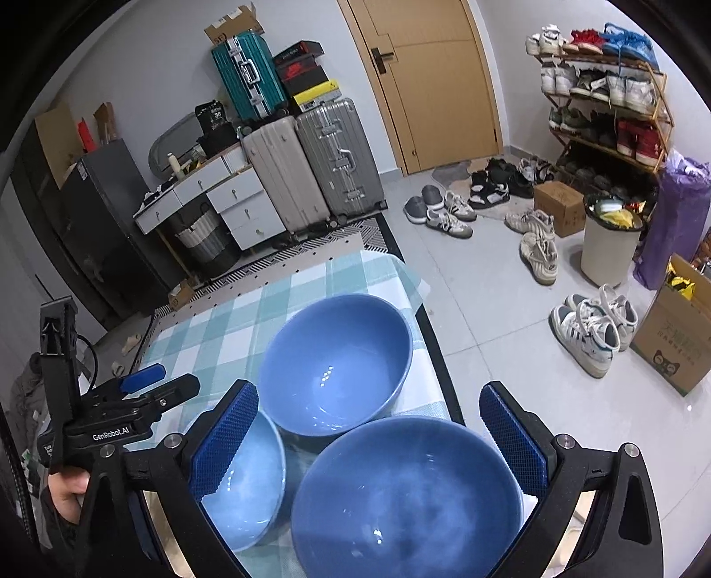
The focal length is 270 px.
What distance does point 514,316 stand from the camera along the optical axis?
0.942 metres

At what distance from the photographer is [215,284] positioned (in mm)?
1887

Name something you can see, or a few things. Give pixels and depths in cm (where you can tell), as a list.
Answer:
- shoe rack [609,111]
- wooden door [426,80]: 176.0 cm
- smaller bowl [244,484]: 29.5 cm
- white bin [611,249]

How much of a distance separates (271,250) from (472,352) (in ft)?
5.307

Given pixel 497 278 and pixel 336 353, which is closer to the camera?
pixel 336 353

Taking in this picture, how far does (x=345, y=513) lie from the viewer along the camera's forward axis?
0.698 ft

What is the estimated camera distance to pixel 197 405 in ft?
1.372

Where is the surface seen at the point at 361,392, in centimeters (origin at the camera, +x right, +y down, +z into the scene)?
(-1.0, 11.3, 34.7)

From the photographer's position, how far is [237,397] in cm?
9.3

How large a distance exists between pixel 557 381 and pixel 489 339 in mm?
301

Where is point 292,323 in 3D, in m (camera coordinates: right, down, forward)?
(-0.103, 0.022, 0.357)

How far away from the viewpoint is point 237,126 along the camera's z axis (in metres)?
1.405

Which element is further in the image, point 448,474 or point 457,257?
point 457,257

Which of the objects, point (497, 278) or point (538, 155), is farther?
point (538, 155)

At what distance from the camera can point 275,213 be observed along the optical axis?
177.7 cm

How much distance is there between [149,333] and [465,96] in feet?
11.764

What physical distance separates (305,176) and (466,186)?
3.848ft

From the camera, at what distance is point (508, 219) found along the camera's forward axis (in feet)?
4.290
